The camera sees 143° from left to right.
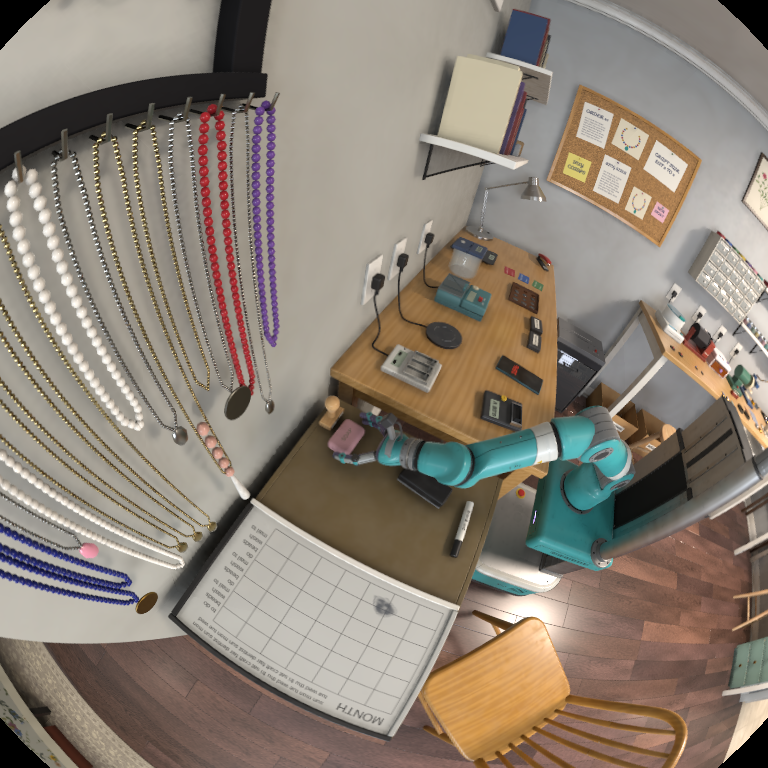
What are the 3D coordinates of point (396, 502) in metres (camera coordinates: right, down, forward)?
(0.025, 0.238, 0.586)

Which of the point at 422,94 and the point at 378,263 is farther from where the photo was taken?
the point at 378,263

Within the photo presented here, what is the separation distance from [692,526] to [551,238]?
241.0 centimetres

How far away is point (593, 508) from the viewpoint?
0.710m

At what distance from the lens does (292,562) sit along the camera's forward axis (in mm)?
466

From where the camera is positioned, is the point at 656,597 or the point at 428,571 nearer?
the point at 428,571

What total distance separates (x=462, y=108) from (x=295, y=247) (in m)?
0.514

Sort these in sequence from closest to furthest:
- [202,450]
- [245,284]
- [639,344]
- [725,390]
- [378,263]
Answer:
[245,284]
[202,450]
[378,263]
[725,390]
[639,344]

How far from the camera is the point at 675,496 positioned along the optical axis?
48.3 cm

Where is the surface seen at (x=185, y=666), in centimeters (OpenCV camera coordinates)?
(-77.1, 109.7, 63.9)

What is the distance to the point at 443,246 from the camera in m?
1.319

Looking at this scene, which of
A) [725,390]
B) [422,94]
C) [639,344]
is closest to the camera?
[422,94]

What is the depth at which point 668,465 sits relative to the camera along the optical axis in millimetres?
560

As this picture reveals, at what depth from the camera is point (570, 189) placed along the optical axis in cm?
118.8

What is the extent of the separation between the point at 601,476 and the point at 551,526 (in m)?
0.185

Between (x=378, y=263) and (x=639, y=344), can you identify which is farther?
(x=639, y=344)

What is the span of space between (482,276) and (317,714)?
1441mm

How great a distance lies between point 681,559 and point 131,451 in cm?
276.1

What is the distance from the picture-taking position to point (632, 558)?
3.858 feet

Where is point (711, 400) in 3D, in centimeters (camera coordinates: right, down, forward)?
(249.3, 12.6, 136.9)

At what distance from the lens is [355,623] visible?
0.412 metres

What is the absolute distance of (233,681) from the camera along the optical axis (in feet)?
2.169

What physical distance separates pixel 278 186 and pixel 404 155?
0.375 metres
